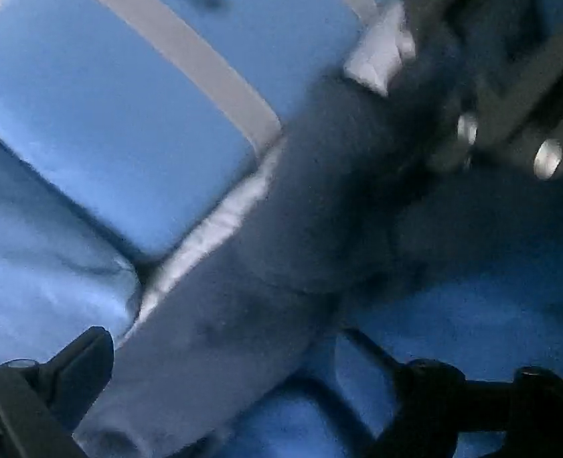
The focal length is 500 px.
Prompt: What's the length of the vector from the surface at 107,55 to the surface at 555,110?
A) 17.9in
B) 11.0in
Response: A

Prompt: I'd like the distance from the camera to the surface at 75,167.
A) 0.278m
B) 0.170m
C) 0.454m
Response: C

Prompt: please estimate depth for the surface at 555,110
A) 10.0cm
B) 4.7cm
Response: A

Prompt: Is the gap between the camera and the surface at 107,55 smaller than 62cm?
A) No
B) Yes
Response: B

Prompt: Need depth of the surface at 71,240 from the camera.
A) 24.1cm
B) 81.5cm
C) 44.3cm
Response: C

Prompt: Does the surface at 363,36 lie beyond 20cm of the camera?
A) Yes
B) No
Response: A

